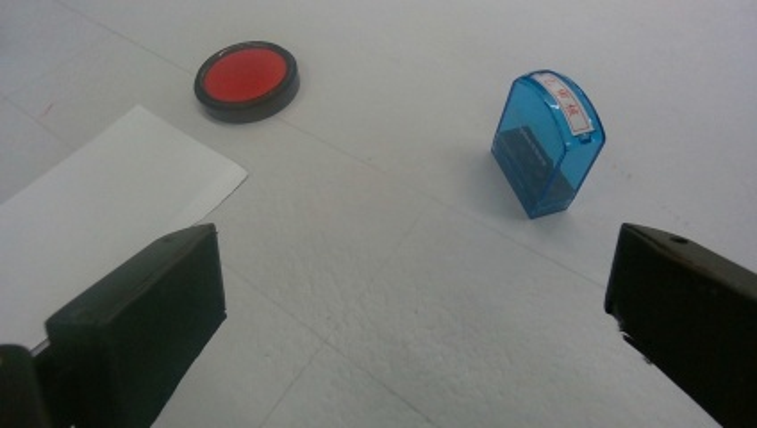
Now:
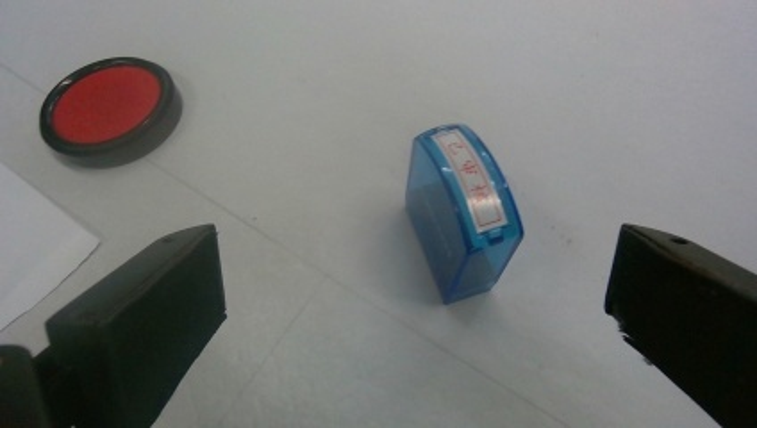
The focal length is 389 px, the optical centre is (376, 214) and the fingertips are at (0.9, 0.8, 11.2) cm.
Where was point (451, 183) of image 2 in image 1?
[550, 103]
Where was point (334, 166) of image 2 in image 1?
[430, 121]
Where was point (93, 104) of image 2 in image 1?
[236, 74]
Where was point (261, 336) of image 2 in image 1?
[385, 240]
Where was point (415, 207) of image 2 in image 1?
[501, 148]
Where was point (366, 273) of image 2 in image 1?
[464, 197]
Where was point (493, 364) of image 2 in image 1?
[573, 261]
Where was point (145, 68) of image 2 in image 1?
[273, 50]
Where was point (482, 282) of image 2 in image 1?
[563, 199]
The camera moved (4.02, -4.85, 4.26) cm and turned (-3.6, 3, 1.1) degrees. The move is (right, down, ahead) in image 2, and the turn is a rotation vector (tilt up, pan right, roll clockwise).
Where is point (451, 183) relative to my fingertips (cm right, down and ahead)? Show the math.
Same point in image 1: (550, 103)
Lens distortion: small
With the camera's turn undone = (550, 103) rotated by (3.6, -3, -1.1) degrees = (527, 76)
Parallax in y = 76 - 183 = -107 px
Pixels from centre = 76 - 214 = -138 px
Depth = (focal length * move down - pixels from centre * move ahead) / parallax = (389 * (-4.85) - (-138) * 4.26) / (-107) = (-1886.65 - (-587.88)) / (-107) = -1298.77 / (-107) = 12.1 cm
Right of the camera = (x - centre x) * depth / focal length = (451 - 376) * 12.1 / 389 = 2.3 cm
Down from the camera = (y - centre y) * depth / focal length = (183 - 214) * 12.1 / 389 = -1.0 cm
From the fingertips = (right, down, depth) - fingertips = (2.3, -1.0, 12.1) - (0.9, 0.8, 11.2) = (1.4, -1.8, 0.9) cm
Would closing now pinch that exact spot? maybe
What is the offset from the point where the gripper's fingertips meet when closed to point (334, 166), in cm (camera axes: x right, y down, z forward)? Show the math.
Same point in image 1: (430, 121)
Lens distortion: small
With the camera's turn undone = (430, 121) rotated by (3.6, -3, -1.1) degrees = (408, 95)
Parallax in x = 408 - 334 = 74 px
Pixels from centre = 408 - 376 = 32 px
Depth = (focal length * move right - pixels from centre * move ahead) / parallax = (389 * 4.02 - 32 * 4.26) / 74 = (1563.78 - 136.32) / 74 = 1427.46 / 74 = 19.3 cm
Right of the camera = (x - centre x) * depth / focal length = (334 - 376) * 19.3 / 389 = -2.1 cm
Down from the camera = (y - centre y) * depth / focal length = (166 - 214) * 19.3 / 389 = -2.4 cm
From the fingertips = (right, down, depth) - fingertips = (-2.1, -2.4, 19.3) - (0.9, 0.8, 11.2) = (-3.0, -3.2, 8.1) cm
Would closing now pinch that exact spot? no
